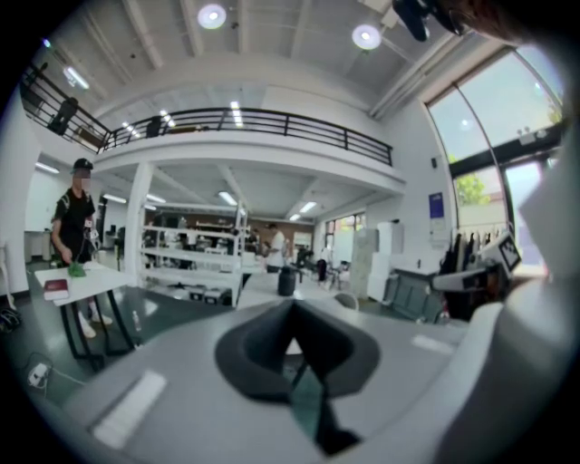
What is the depth value of the spot at pixel (349, 253) (centimetres)?
476
What is the depth value of the jug @ (287, 280) (centimetres)?
92
What is the depth value of the spot at pixel (401, 298) (centimetres)?
182
What is the depth value of the spot at pixel (313, 174) (centimetres)?
224
